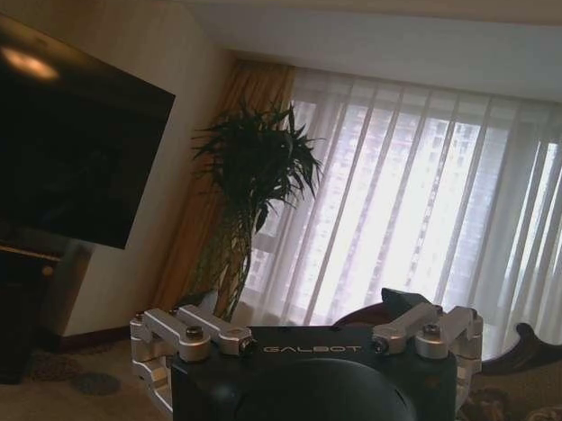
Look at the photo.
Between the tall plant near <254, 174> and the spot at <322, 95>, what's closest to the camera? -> the tall plant near <254, 174>
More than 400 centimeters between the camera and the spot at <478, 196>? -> no
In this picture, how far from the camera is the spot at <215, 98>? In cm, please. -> about 276.1 centimeters
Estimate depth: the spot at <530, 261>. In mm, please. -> about 2155 millimeters
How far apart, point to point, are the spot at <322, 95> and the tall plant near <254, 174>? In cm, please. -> about 118.1 centimeters
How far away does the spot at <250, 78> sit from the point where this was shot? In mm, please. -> about 2785 millimeters
